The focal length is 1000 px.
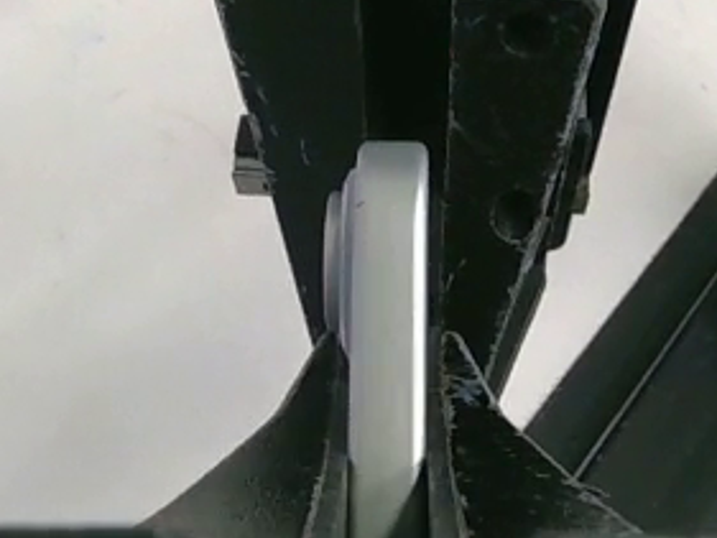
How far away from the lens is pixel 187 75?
21.01 inches

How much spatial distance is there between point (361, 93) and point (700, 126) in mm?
523

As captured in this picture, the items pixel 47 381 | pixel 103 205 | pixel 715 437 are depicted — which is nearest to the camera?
pixel 47 381

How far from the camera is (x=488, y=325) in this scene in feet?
0.566

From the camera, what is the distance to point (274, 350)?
0.485m

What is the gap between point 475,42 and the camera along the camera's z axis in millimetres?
141

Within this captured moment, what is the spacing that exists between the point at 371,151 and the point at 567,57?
0.156 ft

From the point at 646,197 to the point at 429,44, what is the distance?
1.492 feet

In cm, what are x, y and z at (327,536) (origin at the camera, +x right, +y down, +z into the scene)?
(-0.2, 2.1, 7.8)

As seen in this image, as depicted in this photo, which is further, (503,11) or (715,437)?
(715,437)

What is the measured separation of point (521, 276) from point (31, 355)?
13.12 inches

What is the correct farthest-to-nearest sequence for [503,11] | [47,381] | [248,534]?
[47,381] > [503,11] > [248,534]

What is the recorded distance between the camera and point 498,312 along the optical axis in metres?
0.171

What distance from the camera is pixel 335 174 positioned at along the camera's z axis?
166 millimetres

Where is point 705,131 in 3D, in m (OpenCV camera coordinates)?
(0.221, -0.088, 0.625)

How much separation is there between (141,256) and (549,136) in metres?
0.358

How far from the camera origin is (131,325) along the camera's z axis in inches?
18.51

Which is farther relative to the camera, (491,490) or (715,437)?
(715,437)

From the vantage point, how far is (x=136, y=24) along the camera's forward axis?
53.8 centimetres

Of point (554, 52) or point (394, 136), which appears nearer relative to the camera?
point (554, 52)

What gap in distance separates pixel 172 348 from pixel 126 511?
0.076 meters

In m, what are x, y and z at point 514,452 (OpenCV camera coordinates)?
(0.015, 0.018, 0.097)

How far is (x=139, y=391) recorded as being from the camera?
459 mm
